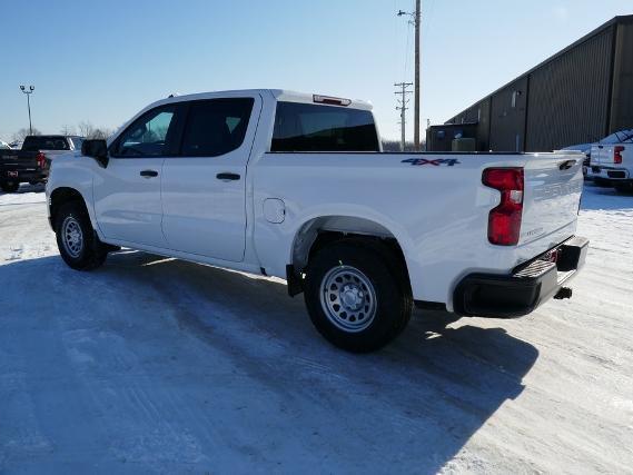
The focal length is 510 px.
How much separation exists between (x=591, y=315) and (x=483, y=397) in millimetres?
1946

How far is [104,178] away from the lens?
5.48 m

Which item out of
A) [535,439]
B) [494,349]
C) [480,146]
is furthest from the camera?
[480,146]

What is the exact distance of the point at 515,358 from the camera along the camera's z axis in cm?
363

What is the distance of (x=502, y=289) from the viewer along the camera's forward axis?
9.82 feet

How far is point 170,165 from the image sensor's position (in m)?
4.75

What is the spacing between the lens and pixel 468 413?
115 inches

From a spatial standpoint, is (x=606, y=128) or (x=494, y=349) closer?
(x=494, y=349)

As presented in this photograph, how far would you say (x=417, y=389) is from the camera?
319 centimetres

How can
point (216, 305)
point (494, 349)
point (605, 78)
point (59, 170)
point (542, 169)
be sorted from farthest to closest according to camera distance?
1. point (605, 78)
2. point (59, 170)
3. point (216, 305)
4. point (494, 349)
5. point (542, 169)

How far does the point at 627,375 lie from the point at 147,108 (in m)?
4.75

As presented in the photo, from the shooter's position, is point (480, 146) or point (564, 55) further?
point (480, 146)

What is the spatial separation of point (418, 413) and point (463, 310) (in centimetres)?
68

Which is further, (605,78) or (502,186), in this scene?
(605,78)

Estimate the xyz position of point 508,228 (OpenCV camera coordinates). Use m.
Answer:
(1.12, -0.05, 2.93)

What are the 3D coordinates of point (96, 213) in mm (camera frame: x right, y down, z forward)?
(-2450, -272, 5656)

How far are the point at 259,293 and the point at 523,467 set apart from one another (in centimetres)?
318

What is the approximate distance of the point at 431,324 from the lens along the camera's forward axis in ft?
14.1

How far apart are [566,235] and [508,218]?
1.26m

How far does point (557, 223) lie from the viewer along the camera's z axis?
141 inches

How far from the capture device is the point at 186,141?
15.6ft

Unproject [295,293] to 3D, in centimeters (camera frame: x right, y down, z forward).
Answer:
(-17, 44, 405)

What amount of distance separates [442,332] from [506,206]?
61.2 inches
